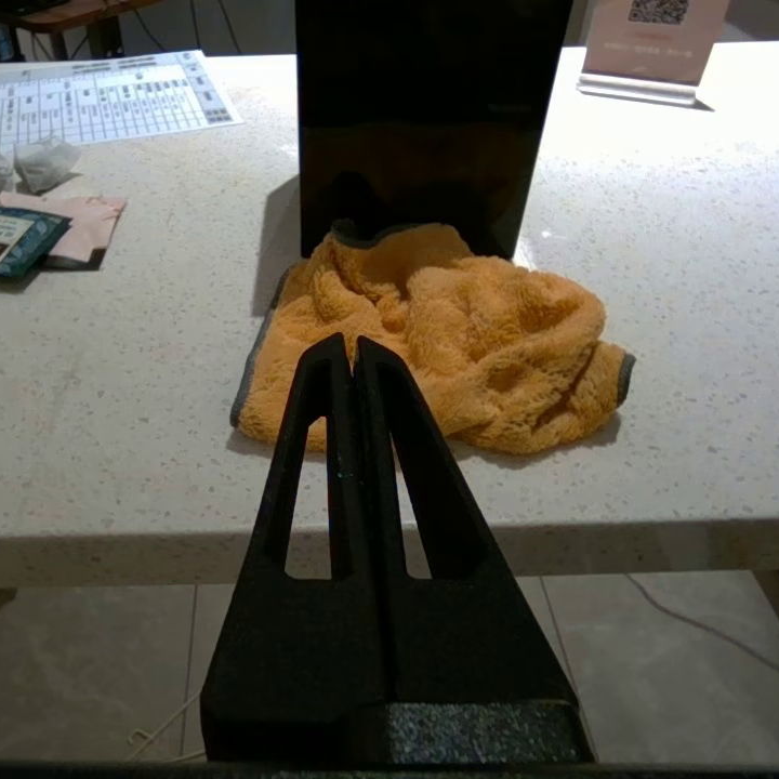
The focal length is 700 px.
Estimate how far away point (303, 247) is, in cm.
43.7
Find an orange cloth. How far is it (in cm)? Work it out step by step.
Location: (488, 322)
Edges: (265, 329), (614, 346)
Apparent size = √((614 − 265)² + (346 − 329)²) = 349 px
Actual size ≈ 17.3 cm
Depth = focal length × actual size ÷ apparent size = 700 × 17.3 ÷ 349 = 34.7 cm
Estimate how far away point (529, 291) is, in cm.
34.8
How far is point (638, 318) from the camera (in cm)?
39.2
